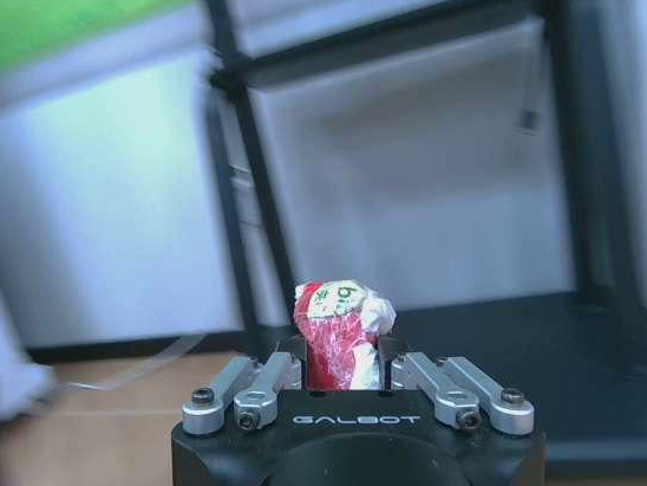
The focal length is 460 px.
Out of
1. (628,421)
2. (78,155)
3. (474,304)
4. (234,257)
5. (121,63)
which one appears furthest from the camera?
(78,155)

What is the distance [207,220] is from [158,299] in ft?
0.880

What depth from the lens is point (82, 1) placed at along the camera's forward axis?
38.75 inches

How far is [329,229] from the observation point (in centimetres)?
99.1

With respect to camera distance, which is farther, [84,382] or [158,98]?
[84,382]

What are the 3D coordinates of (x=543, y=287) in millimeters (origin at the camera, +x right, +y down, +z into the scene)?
(434, 89, 911)

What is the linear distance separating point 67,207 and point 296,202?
24.09 inches

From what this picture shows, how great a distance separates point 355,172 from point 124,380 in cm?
76.2

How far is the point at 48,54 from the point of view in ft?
3.418

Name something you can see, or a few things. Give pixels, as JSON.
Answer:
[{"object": "crumpled wrapper", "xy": [340, 325]}]

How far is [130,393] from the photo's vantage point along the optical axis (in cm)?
106.3

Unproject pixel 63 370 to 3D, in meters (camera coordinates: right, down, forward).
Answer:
(-0.724, 0.356, 1.267)

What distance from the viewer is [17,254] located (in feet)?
4.093

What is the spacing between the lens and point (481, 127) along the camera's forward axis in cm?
85.7

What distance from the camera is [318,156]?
0.952 metres

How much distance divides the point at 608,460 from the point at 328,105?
0.721 meters

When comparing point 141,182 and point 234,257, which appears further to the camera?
point 141,182

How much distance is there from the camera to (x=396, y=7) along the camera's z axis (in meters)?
0.825
